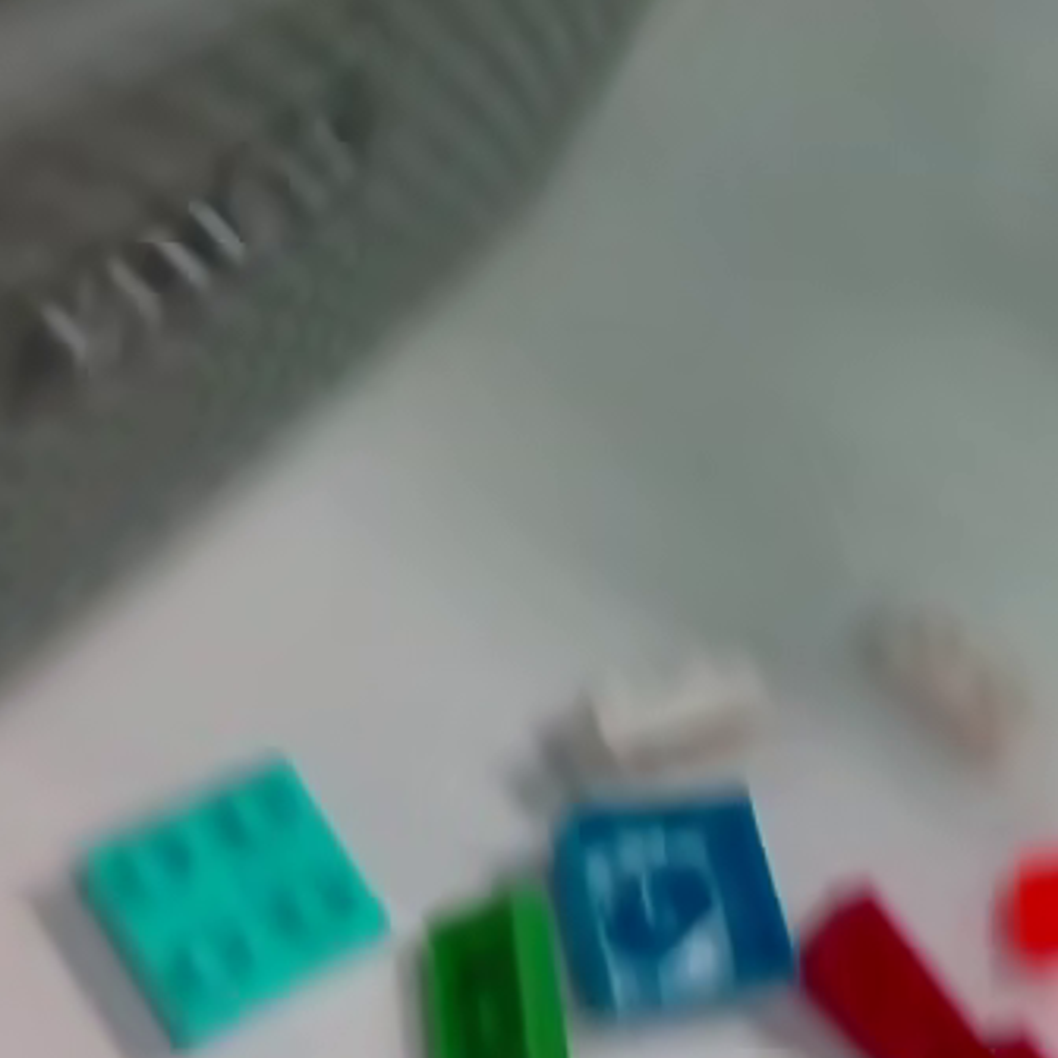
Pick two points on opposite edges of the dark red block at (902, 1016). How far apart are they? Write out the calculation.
Physical size ≈ 1.7 cm
Opposite edges: (857, 1051), (943, 986)
Size in the image = √((943 − 857)² + (1051 − 986)²) = 108 px
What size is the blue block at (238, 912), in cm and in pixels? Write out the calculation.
Physical size ≈ 3.0 cm
Opposite edges: (174, 807), (285, 990)
Size in the image = √((285 − 174)² + (990 − 807)²) = 214 px
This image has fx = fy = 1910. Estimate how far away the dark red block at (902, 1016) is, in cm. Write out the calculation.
Distance from the camera = focal length × physical size ÷ size in the image = 1910 × 1.7 ÷ 108 = 30.1 cm
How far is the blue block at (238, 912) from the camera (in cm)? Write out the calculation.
Distance from the camera = focal length × physical size ÷ size in the image = 1910 × 3.0 ÷ 214 = 26.8 cm
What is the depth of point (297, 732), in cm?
29.5
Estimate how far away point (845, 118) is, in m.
0.441
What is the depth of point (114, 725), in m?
0.283
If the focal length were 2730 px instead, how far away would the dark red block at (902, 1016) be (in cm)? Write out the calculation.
Distance from the camera = focal length × physical size ÷ size in the image = 2730 × 1.7 ÷ 108 = 43.0 cm
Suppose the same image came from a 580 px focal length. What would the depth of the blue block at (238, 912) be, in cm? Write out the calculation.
Distance from the camera = focal length × physical size ÷ size in the image = 580 × 3.0 ÷ 214 = 8.1 cm
